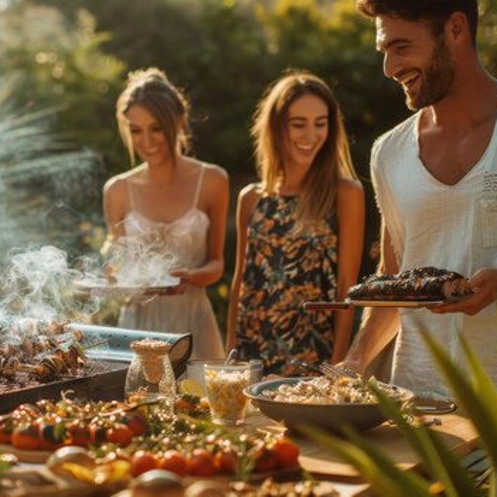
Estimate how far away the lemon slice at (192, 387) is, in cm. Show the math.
Endpoints: (177, 385), (203, 390)
True size ~ 8.3 cm
Size in pixels = sqrt((203 - 177)**2 + (390 - 385)**2) = 26 px
Focal length ~ 1040 px
Distance = focal length * true size / size in pixels = 1040 * 8.3 / 26 = 332.0 cm
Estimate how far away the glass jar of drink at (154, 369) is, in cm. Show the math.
Endpoints: (168, 342), (168, 407)
True size ~ 19.7 cm
Size in pixels = 407 - 342 = 65 px
Distance = focal length * true size / size in pixels = 1040 * 19.7 / 65 = 315.2 cm
